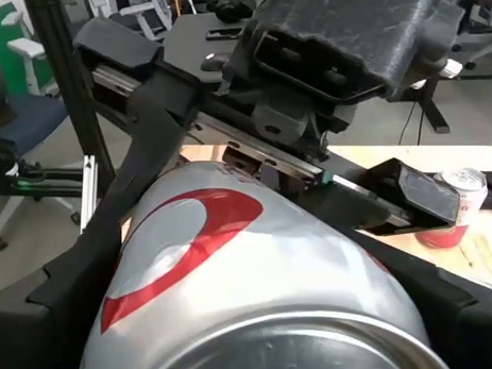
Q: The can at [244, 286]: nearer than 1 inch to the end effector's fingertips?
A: no
